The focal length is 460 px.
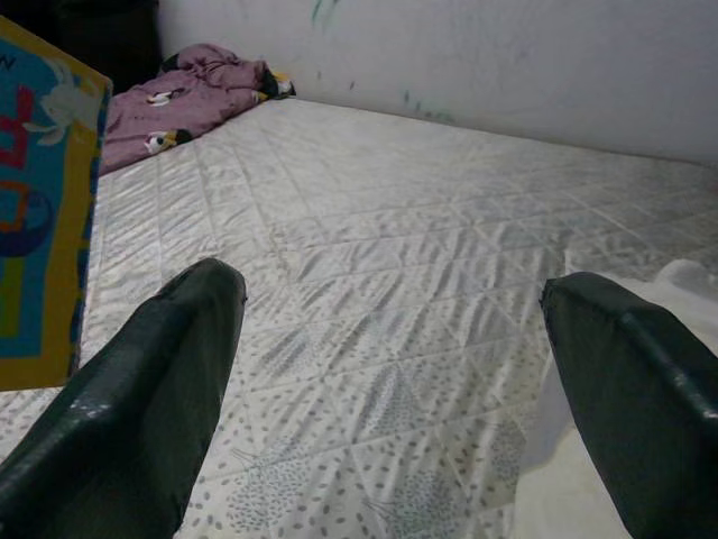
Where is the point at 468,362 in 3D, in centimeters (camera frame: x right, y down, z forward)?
(13.8, 12.3, 57.4)

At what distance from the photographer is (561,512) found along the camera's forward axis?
31.2 cm

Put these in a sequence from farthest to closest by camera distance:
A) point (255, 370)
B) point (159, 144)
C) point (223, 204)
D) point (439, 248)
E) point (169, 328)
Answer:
point (159, 144)
point (223, 204)
point (439, 248)
point (255, 370)
point (169, 328)

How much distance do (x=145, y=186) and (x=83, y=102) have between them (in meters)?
0.756

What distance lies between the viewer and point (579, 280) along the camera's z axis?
0.304 feet

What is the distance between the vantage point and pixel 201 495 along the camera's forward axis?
1.401 feet

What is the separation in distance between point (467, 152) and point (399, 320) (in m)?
0.662

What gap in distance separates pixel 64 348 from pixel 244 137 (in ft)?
3.411

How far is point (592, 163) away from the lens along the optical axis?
43.04 inches

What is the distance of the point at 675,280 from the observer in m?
0.476

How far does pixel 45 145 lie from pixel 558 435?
403 millimetres

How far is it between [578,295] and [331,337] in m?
0.529

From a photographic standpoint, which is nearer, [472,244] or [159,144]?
[472,244]

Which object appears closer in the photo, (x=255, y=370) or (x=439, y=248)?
(x=255, y=370)

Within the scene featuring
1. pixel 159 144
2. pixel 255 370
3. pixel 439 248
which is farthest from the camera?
pixel 159 144

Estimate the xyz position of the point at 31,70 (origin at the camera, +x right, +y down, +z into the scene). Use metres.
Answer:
(-0.171, -0.101, 0.240)

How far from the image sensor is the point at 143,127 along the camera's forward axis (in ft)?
3.834

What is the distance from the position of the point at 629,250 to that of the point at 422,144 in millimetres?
576

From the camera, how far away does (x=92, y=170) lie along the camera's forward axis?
10.36 inches

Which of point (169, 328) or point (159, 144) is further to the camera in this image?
point (159, 144)

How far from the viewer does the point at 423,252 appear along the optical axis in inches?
30.48

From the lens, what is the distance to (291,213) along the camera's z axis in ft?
2.856

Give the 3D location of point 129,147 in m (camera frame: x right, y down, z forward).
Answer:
(-0.539, -0.274, 1.077)
